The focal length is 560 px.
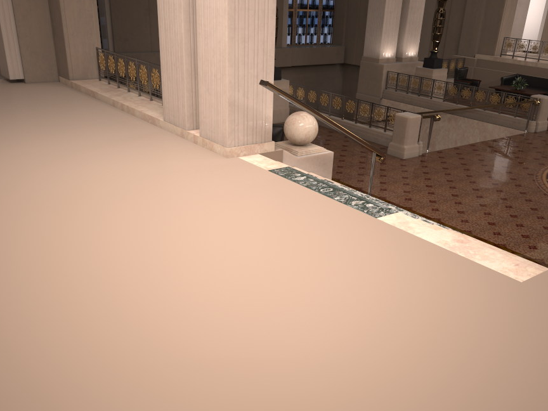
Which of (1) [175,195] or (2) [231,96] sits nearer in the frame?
(1) [175,195]

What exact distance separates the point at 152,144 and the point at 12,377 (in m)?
5.02

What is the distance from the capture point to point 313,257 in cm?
457

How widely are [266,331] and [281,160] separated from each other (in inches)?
175

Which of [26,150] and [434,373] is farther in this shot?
[26,150]

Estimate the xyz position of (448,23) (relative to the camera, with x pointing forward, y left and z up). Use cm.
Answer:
(2095, -627, 648)

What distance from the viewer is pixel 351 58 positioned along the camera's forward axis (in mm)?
25053

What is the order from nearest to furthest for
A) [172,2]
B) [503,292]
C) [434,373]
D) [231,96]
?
[434,373]
[503,292]
[231,96]
[172,2]

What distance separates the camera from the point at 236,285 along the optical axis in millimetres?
4082

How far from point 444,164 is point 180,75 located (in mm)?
5588

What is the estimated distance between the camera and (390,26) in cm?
1727

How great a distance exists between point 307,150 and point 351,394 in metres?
5.51

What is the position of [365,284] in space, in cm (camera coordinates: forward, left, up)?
(417, -69, -59)

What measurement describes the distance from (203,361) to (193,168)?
12.6ft

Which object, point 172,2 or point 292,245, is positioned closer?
point 292,245

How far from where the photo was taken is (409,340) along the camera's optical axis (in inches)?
137

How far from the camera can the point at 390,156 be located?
11317mm

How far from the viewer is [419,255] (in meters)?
4.68

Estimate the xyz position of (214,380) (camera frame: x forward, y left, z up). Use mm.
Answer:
(3038, 336, -977)

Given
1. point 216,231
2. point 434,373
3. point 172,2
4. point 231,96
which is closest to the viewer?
point 434,373

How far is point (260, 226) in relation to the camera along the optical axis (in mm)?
5167

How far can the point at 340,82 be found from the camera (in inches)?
1034

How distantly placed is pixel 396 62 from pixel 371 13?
1.63m
